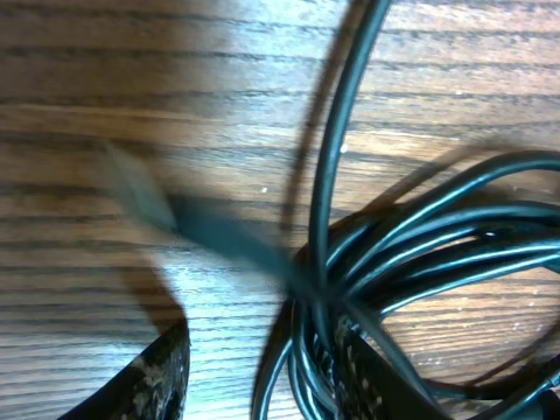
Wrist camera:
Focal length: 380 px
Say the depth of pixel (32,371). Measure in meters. Around 0.086 meters
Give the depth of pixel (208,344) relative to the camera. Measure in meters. Around 0.098 meters
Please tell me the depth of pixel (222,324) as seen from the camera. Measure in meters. Around 0.096 meters
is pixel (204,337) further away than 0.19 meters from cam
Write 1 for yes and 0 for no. 0
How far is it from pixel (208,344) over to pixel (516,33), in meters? Around 0.103 meters
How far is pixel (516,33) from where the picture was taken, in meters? Around 0.083 meters
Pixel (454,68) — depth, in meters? Around 0.083 meters
